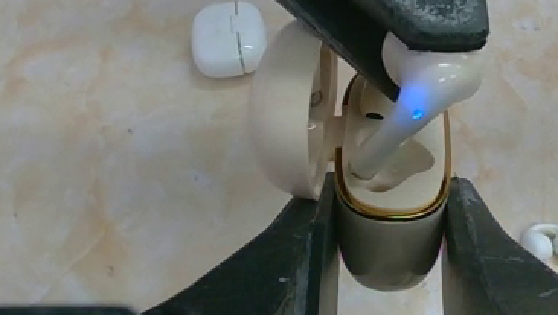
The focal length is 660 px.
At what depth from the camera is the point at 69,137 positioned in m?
0.412

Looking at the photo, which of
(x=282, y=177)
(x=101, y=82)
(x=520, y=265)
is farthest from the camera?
(x=101, y=82)

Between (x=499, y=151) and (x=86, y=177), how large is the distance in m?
0.234

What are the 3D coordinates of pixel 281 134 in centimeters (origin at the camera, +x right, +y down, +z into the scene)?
(0.1, -0.4, 11.9)

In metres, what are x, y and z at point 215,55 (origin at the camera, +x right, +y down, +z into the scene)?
(-0.037, -0.062, 0.406)

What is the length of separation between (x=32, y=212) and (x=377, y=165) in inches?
12.14

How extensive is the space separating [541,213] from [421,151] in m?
0.244

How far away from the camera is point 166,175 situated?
1.272 feet

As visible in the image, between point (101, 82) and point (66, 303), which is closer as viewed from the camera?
point (66, 303)

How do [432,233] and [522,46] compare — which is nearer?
[432,233]

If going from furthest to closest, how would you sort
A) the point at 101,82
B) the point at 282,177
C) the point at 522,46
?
the point at 101,82, the point at 522,46, the point at 282,177

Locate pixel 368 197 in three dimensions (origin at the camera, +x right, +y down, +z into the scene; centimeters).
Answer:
(1.7, 0.7, 12.1)

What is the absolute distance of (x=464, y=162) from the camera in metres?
0.362

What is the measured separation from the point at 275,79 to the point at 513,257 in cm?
5.3

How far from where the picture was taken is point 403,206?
11.9 centimetres

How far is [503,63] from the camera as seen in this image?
0.394m

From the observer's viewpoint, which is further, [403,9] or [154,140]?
[154,140]

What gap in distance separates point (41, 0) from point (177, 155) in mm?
174

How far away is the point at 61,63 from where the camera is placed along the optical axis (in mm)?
446

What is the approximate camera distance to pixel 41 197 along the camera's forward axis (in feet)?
1.290

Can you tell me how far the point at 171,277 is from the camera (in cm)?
35.4

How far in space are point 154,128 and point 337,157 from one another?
0.957ft

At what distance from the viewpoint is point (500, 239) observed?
0.101 meters
